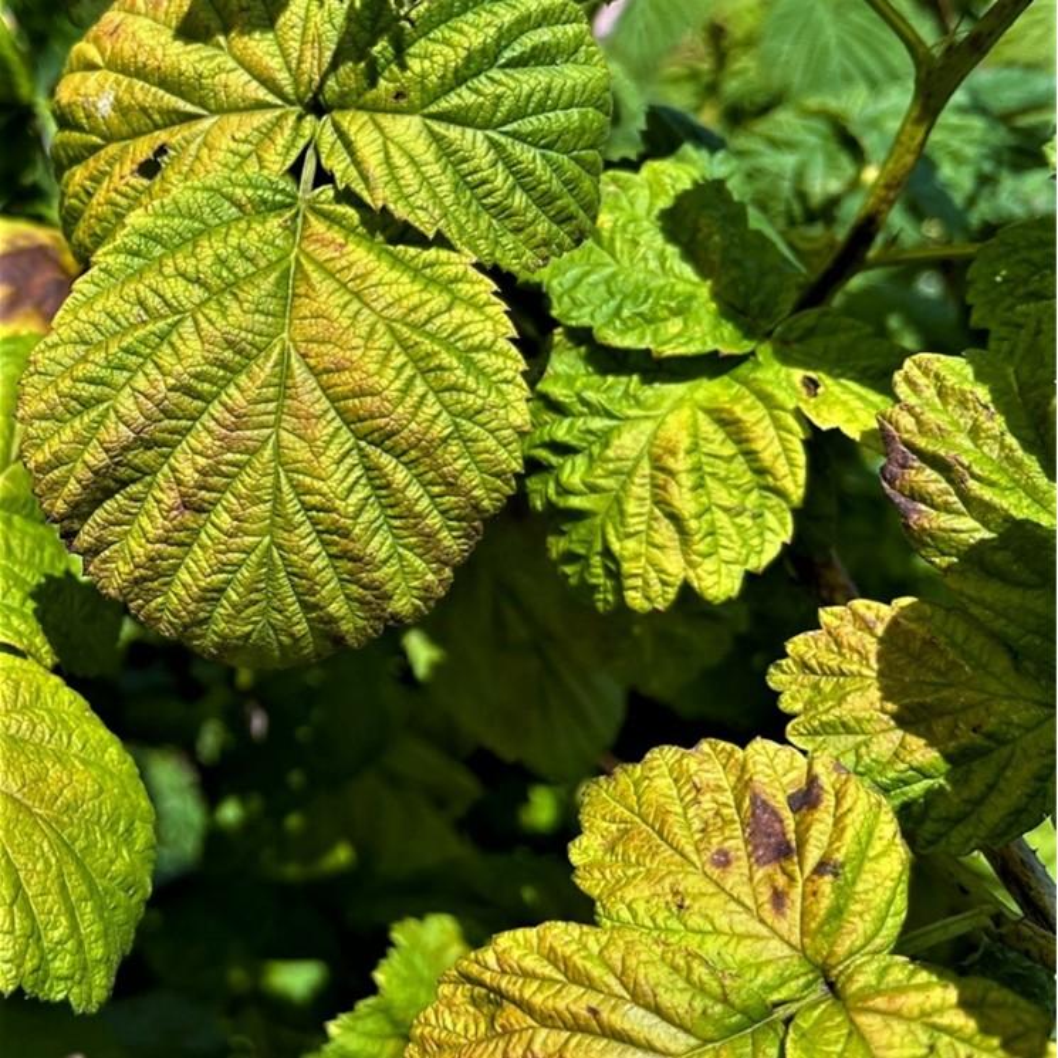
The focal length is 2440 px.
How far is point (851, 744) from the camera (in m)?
0.384
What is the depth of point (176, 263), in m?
0.402
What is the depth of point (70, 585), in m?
0.446
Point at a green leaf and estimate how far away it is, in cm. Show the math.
Location: (273, 422)
Edges: (26, 392), (516, 448)
Apparent span = sqrt((516 - 26)**2 + (448 - 392)**2) = 493 px
Real span ~ 8.0 cm
Depth = focal length * real span / apparent span = 2440 * 8.0 / 493 = 39.6 cm
